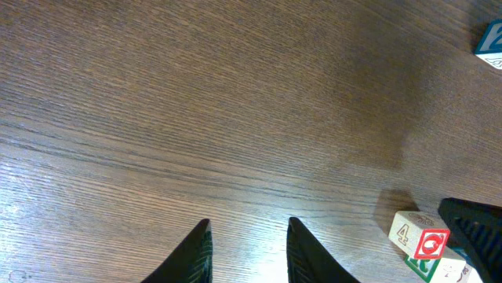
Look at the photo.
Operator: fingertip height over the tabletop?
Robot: roughly 0.102m
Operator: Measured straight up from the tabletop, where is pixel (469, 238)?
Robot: roughly 0.058m
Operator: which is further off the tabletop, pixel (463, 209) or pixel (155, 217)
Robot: pixel (463, 209)
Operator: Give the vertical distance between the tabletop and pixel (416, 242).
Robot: roughly 0.028m
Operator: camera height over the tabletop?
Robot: roughly 0.184m
